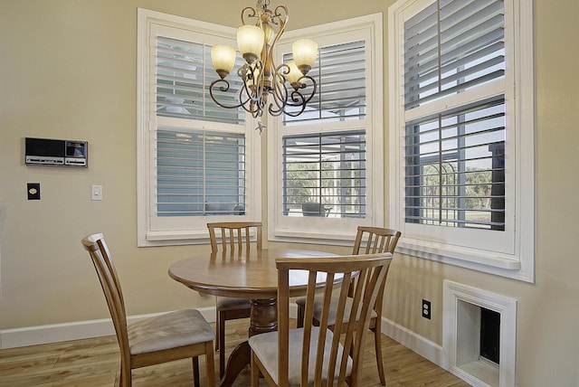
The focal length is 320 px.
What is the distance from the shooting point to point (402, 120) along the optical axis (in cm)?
254

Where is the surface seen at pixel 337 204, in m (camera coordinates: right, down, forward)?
(0.44, 0.10, 2.93)

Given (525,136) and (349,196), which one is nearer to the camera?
(525,136)

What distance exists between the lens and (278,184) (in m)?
3.16

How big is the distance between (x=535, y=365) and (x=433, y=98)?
1683 millimetres

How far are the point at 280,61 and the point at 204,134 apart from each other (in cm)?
103

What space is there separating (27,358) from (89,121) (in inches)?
70.2

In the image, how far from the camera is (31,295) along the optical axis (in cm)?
247

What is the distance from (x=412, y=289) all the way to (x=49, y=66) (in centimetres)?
327

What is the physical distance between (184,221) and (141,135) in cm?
83

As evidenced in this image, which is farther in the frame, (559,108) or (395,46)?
(395,46)

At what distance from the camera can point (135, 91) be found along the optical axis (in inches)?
109

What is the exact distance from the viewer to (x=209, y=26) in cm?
300

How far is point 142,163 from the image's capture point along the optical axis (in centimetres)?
276

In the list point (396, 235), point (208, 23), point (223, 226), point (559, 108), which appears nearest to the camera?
point (559, 108)

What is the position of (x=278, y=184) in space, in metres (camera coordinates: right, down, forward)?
(-0.11, -0.08, 3.16)

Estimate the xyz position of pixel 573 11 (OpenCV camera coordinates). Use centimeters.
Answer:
(130, -84, 149)

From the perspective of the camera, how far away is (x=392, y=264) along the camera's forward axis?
8.57 ft

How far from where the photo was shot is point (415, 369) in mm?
2150

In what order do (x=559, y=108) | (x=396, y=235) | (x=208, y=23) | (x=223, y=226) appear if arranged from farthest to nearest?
(x=208, y=23), (x=223, y=226), (x=396, y=235), (x=559, y=108)

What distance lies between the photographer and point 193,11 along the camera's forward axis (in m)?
2.95

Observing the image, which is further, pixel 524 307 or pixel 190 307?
pixel 190 307

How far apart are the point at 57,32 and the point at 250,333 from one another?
8.81 ft
